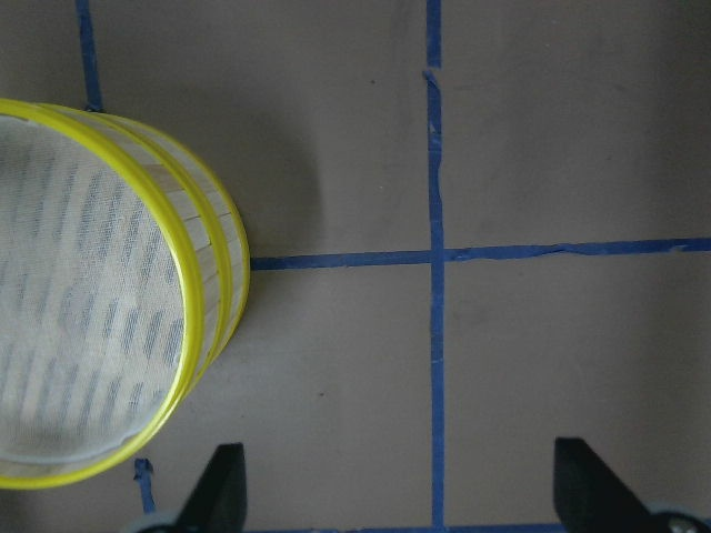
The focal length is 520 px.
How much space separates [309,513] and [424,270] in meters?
0.229

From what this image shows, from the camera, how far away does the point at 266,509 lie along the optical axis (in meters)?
0.435

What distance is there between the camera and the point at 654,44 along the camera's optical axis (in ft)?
1.159

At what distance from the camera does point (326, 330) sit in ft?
1.316

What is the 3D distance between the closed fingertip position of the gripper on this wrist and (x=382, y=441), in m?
0.273

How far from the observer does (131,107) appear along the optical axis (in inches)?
14.56

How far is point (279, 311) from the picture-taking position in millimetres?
399

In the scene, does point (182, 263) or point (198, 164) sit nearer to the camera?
point (182, 263)

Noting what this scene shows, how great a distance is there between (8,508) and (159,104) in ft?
1.213

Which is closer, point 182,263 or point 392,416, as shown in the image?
point 182,263

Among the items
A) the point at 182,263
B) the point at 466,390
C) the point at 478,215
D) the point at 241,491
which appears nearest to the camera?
the point at 241,491

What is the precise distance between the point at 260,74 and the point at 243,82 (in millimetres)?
13

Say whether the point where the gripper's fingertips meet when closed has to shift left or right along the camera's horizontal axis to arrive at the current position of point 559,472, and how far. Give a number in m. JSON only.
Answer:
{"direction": "right", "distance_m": 0.044}

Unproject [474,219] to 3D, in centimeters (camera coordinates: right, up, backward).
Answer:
(8.6, 3.5, -38.1)

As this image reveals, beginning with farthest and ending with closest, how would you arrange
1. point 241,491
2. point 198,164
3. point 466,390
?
point 466,390
point 198,164
point 241,491

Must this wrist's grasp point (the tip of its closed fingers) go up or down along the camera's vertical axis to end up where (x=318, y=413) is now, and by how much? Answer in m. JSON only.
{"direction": "down", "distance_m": 0.061}

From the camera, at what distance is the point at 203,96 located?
1.204ft

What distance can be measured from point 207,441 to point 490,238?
0.279 meters

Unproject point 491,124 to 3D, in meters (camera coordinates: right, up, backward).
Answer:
(0.095, 0.101, -0.367)

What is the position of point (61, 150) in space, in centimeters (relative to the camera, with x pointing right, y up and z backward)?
(-16.7, 6.6, -29.1)

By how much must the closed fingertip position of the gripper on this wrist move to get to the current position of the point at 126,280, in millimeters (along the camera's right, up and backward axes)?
(-149, 49, -147)

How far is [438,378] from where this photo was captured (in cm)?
40.8

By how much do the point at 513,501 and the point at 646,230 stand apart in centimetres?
24.2

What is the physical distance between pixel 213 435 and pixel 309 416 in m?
0.081

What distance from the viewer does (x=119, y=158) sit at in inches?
10.05

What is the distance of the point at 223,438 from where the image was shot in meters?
0.422
